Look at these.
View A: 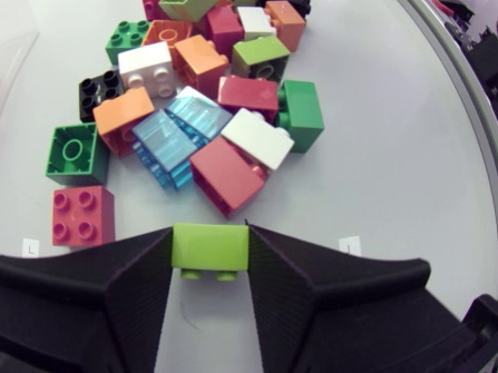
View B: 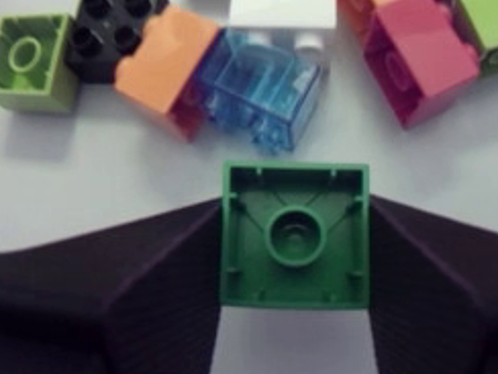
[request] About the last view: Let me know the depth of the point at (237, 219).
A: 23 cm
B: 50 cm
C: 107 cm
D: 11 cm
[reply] D
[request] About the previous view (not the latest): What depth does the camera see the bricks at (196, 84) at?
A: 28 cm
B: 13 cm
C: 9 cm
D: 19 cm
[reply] B
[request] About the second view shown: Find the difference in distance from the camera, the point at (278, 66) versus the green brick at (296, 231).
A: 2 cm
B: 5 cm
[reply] A
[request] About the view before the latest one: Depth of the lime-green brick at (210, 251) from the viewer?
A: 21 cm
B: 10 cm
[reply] B
